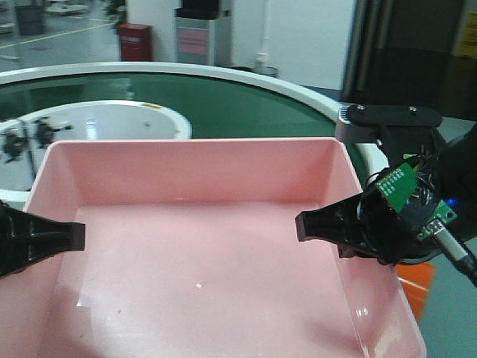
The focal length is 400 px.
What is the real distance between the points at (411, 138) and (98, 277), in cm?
33.5
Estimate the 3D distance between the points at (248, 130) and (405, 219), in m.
1.090
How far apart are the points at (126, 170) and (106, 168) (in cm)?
2.2
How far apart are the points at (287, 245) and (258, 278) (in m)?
0.057
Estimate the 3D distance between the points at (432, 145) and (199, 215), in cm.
27.4
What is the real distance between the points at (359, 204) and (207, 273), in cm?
18.6
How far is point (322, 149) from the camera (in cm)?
45.7
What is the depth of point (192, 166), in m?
0.467
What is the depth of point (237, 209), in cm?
50.1
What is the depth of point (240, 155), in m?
0.460
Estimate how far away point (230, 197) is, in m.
0.501
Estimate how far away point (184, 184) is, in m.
0.484
